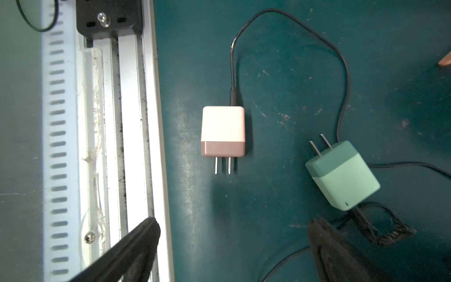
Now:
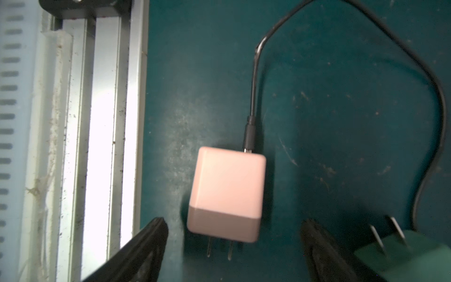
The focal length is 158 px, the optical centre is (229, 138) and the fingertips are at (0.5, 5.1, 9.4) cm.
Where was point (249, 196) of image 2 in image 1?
[236, 130]
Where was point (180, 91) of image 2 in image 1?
[183, 80]
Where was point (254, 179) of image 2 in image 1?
[238, 120]
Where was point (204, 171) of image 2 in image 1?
[207, 119]
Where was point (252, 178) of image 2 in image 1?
[236, 119]
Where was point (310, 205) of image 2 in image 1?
[276, 139]
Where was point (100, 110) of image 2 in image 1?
[128, 99]
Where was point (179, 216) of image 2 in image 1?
[193, 160]
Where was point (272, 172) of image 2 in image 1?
[250, 122]
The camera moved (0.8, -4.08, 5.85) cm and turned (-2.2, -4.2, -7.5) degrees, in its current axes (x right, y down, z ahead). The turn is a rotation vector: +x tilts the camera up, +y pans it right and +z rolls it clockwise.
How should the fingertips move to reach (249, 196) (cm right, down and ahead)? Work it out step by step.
Same point in image 1: (236, 130)
Lens distortion: small
With the camera's turn undone = (236, 130) rotated by (2.2, 4.2, 7.5) degrees = (249, 126)
Parallax in y = 126 - 196 = -70 px
Pixels from centre = 126 - 138 = -12 px
Depth = (focal length * move down - pixels from centre * move ahead) / parallax = (158 * (-4.08) - (-12) * 5.85) / (-70) = (-644.64 - (-70.2)) / (-70) = -574.44 / (-70) = 8.2 cm
Right of the camera: about 1.0 cm
Down from the camera: about 2.8 cm
From the fingertips = (right, down, depth) - fingertips = (1.0, 2.8, 8.2) - (0.5, 5.1, 9.4) = (0.5, -2.3, -1.2) cm
Would the fingertips close on that exact spot? no
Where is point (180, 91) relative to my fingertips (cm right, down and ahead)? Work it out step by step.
Same point in image 1: (183, 80)
Lens distortion: small
With the camera's turn undone = (183, 80) rotated by (2.2, 4.2, 7.5) degrees = (203, 69)
Parallax in x = 203 - 180 = 23 px
Pixels from centre = 203 - 229 = -26 px
Depth = (focal length * move right - pixels from centre * move ahead) / parallax = (158 * 0.8 - (-26) * 5.85) / 23 = (126.4 - (-152.1)) / 23 = 278.5 / 23 = 12.1 cm
Right of the camera: about -3.8 cm
Down from the camera: about -3.4 cm
From the fingertips = (right, down, depth) - fingertips = (-3.8, -3.4, 12.1) - (0.5, 5.1, 9.4) = (-4.3, -8.5, 2.7) cm
Would the fingertips close on that exact spot? no
